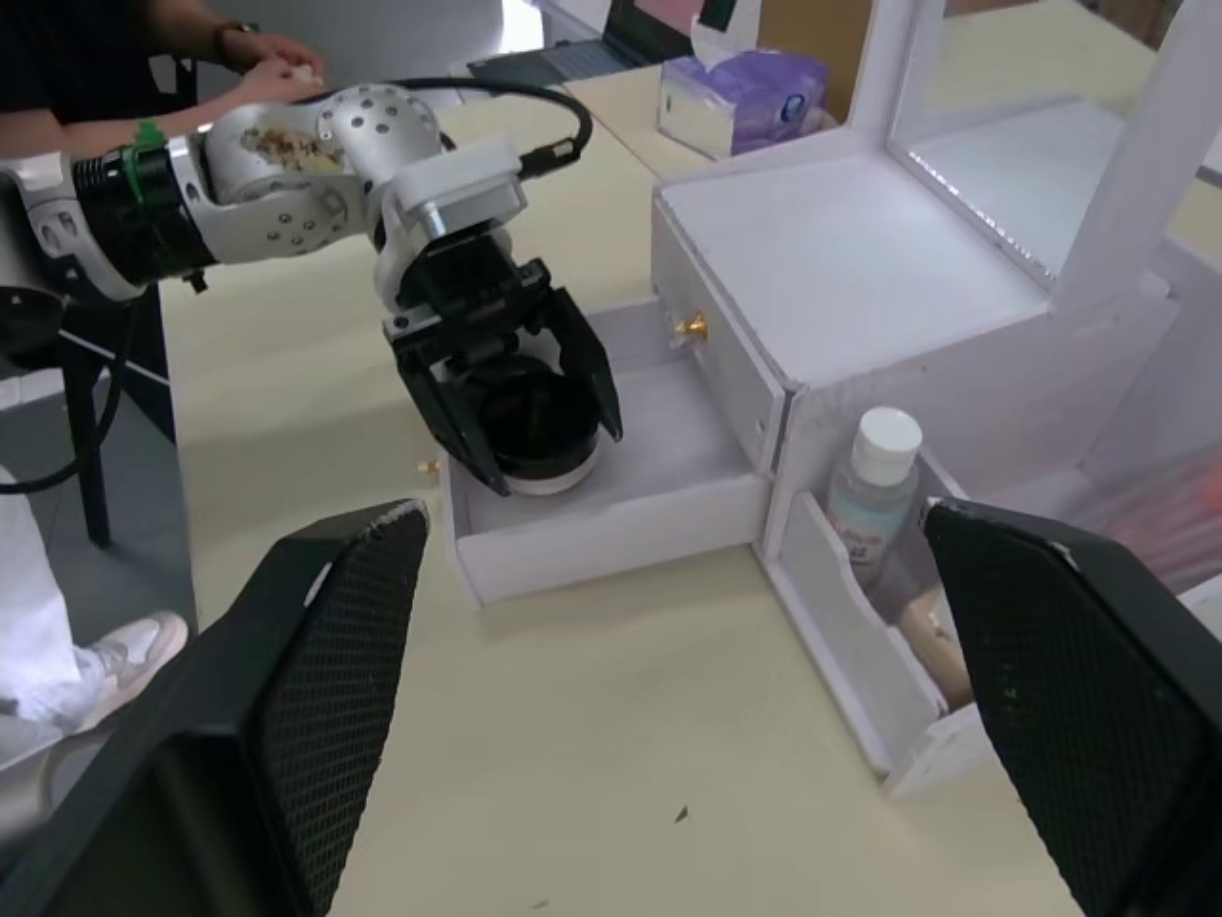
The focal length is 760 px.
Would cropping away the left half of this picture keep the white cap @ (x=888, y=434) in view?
yes
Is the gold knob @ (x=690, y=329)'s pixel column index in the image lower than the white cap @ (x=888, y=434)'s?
yes
